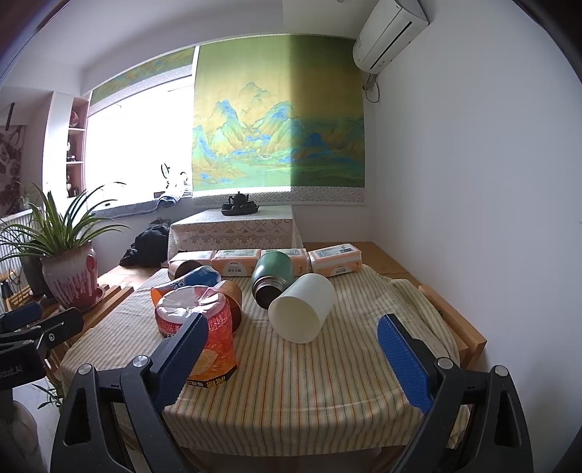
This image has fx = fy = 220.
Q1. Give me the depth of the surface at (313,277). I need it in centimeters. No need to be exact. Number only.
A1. 34

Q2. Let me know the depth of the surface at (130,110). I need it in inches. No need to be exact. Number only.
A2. 74

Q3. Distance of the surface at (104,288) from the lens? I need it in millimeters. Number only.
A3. 464

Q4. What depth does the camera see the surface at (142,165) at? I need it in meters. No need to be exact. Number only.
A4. 2.12

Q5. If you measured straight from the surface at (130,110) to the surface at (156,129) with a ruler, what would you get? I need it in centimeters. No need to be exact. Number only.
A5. 65

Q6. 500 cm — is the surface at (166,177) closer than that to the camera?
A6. yep

